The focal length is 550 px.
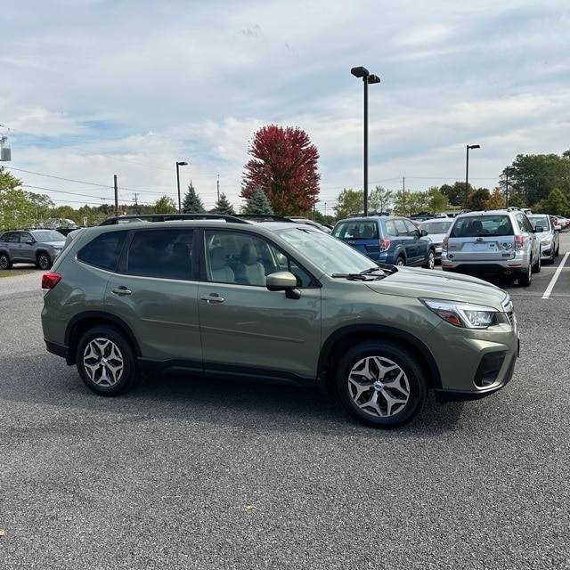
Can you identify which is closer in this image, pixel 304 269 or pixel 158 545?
pixel 158 545

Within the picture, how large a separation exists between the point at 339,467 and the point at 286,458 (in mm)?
388

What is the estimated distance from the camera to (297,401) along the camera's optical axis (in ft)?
16.3

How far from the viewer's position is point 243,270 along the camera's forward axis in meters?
4.72

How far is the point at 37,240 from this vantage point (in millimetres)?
22859

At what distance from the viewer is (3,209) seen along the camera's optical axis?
137 feet

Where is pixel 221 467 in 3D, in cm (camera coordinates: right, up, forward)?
(-43, -122, 369)

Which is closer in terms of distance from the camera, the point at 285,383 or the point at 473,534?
the point at 473,534

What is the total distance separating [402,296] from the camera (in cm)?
418

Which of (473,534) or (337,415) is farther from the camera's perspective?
(337,415)

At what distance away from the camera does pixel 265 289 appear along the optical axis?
4.54 meters

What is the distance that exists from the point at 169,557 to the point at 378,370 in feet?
6.89

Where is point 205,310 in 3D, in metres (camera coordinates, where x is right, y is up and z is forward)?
(-0.68, -0.22, 4.69)

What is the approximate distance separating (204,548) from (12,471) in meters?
1.70

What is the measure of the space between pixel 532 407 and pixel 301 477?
2.30 meters

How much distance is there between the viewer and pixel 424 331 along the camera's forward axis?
13.3ft

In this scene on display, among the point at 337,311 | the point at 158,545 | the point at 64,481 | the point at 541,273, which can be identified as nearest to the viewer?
the point at 158,545

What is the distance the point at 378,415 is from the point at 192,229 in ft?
7.54

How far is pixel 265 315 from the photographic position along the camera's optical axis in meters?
4.46

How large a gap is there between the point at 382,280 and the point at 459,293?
62cm

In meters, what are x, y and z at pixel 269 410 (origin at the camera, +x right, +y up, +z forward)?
(-0.13, -1.08, 4.75)

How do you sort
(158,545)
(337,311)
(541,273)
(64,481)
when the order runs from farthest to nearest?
(541,273), (337,311), (64,481), (158,545)

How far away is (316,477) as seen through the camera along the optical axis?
3.51m
